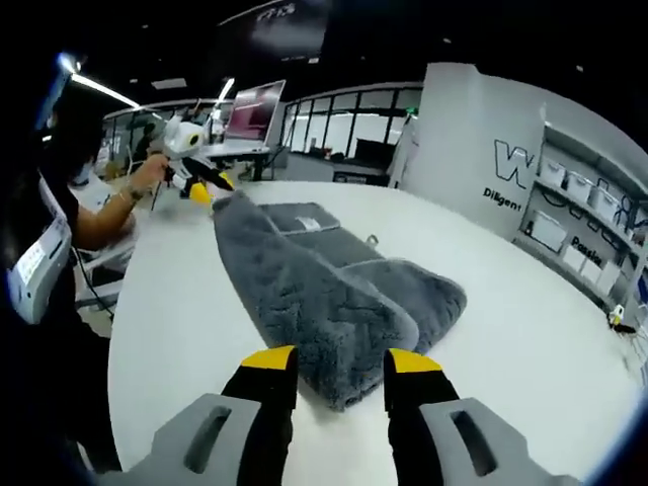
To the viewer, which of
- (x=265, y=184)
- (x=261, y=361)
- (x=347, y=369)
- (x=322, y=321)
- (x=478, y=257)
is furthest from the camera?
(x=265, y=184)

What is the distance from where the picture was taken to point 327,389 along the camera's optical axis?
0.130 m

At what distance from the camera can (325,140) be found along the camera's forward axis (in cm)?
482.1

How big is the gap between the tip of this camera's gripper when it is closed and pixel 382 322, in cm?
5.0

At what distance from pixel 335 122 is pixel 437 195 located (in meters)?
3.362

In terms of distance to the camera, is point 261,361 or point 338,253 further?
point 338,253

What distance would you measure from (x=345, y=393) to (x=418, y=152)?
297.7cm

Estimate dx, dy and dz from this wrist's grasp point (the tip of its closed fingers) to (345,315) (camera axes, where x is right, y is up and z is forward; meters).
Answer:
(-0.003, 0.002, 0.048)

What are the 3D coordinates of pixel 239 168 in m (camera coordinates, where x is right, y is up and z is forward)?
(-2.261, 1.974, 4.409)

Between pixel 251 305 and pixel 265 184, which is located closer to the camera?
pixel 251 305

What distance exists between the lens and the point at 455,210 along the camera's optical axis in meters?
2.391

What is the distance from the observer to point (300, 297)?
0.192 meters

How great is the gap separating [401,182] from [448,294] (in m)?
2.820

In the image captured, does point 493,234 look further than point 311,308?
Yes

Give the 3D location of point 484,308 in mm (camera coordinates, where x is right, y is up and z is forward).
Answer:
(237, -89, 274)

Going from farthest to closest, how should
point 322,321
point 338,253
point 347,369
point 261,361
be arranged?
point 338,253, point 322,321, point 347,369, point 261,361

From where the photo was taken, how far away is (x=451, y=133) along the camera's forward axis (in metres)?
2.126

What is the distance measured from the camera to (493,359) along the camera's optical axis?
7.09 inches

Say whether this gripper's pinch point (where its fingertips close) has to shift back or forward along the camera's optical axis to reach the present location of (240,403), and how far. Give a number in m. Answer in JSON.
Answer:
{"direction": "back", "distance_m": 0.071}

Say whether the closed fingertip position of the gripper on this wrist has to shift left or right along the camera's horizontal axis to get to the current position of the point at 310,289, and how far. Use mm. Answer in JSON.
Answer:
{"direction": "left", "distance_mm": 35}

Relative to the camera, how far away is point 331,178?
2306mm

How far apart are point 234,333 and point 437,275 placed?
27.1 cm

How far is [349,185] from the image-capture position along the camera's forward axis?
3.161 ft

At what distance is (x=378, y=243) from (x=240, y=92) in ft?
2.837

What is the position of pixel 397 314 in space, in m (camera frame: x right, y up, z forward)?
(0.053, -0.053, 0.175)

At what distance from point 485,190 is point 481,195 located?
0.086m

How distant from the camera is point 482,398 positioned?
135 millimetres
